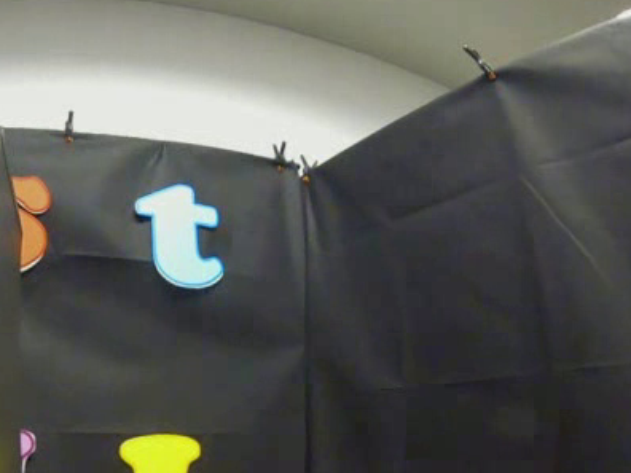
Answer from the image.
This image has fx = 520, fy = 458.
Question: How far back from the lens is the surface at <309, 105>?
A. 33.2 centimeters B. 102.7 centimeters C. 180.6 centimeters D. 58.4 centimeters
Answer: C

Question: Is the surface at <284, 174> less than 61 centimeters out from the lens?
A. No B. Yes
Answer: A

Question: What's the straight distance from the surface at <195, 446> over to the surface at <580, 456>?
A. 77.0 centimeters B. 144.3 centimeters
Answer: A

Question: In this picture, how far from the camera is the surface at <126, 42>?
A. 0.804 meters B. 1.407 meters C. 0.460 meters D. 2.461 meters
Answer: B

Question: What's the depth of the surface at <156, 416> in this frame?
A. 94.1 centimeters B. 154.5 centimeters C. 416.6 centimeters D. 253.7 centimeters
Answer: A

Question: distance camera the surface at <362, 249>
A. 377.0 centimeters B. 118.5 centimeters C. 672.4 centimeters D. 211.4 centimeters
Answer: B

